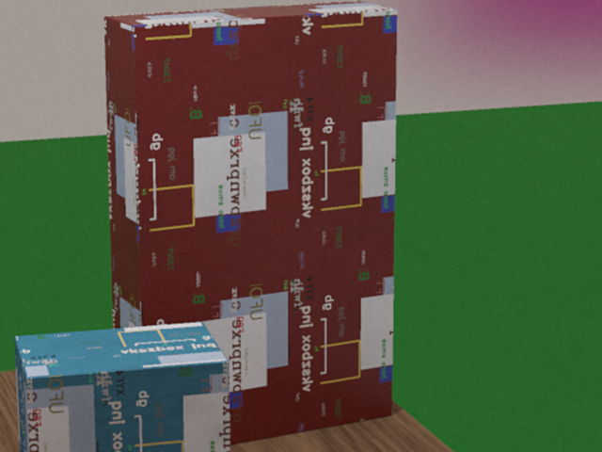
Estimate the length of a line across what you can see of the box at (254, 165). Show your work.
Real size ≈ 28.6 cm
Edge pixels: (250, 7), (262, 439)
Size in pixels = √((262 - 250)² + (439 - 7)²) = 432 px
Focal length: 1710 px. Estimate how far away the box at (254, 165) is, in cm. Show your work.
Distance from the camera = focal length × real size / size in pixels = 1710 × 28.6 / 432 = 113.2 cm
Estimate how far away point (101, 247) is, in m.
4.214
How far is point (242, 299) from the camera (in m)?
1.110
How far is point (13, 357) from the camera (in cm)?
339.6
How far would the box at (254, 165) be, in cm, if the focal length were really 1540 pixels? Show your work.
Distance from the camera = focal length × real size / size in pixels = 1540 × 28.6 / 432 = 102.0 cm
